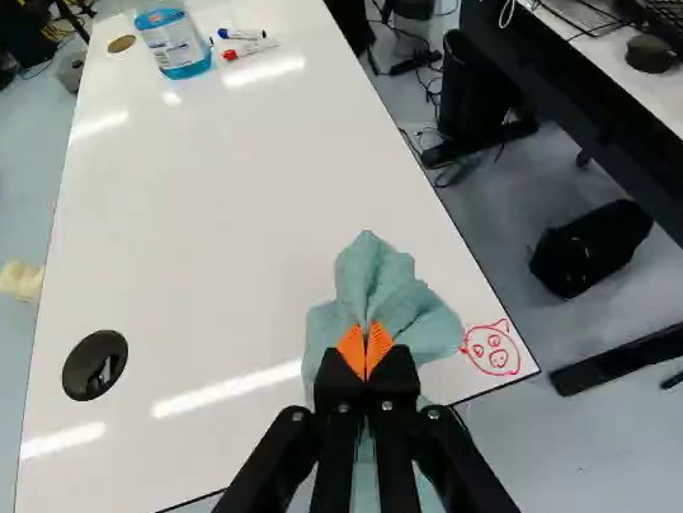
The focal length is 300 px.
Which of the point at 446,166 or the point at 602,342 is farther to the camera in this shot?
the point at 446,166

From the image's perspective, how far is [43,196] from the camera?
1820mm

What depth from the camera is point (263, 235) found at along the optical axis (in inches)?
17.38

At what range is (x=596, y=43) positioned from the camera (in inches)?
20.21

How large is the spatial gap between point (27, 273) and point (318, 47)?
159.6cm

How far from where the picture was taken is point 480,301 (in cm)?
34.6

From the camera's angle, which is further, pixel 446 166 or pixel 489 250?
pixel 446 166

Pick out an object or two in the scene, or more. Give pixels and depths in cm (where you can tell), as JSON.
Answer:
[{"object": "red pig face drawing", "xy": [490, 349], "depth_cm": 31.4}, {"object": "towel", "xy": [389, 287]}]

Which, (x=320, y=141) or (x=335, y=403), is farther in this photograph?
(x=320, y=141)

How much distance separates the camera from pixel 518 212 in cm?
128.8

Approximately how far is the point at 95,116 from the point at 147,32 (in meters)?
0.196

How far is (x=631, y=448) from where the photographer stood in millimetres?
798

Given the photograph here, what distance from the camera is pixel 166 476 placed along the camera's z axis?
0.290 meters

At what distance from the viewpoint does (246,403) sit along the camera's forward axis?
1.049ft

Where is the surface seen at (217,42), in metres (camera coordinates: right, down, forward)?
(-0.278, -0.482, 0.748)

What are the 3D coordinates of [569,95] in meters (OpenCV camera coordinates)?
(0.453, -0.319, 0.593)

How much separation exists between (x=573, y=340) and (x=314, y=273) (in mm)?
1079

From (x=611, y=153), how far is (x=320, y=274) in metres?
0.581
